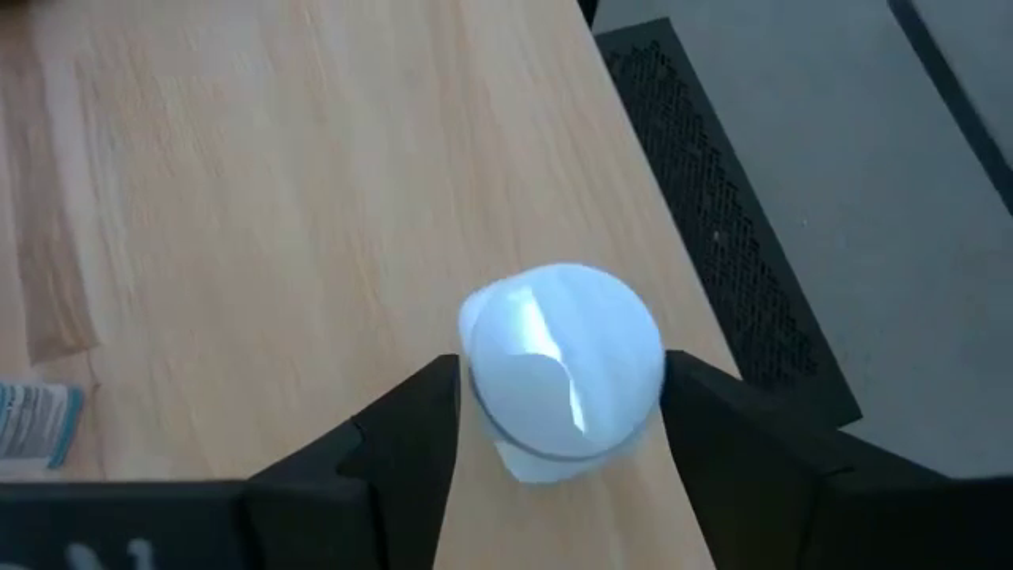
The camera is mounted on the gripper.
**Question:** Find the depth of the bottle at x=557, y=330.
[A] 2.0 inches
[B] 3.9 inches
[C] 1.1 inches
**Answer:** [B] 3.9 inches

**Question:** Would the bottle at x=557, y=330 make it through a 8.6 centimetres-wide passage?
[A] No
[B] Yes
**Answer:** [B] Yes

